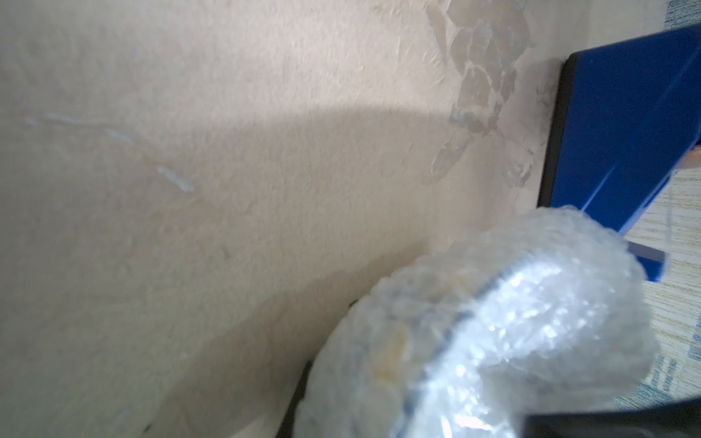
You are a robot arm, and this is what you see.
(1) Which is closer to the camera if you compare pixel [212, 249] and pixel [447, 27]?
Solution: Pixel [212, 249].
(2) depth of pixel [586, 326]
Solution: 8.3 cm.
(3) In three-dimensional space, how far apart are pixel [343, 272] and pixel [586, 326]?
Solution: 8.4 cm.
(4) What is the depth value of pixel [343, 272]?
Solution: 9.4 cm.
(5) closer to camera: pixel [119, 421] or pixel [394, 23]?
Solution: Pixel [119, 421].
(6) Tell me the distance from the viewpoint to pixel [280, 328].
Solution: 8.4 cm.
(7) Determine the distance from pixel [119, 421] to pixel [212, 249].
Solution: 4.7 cm.
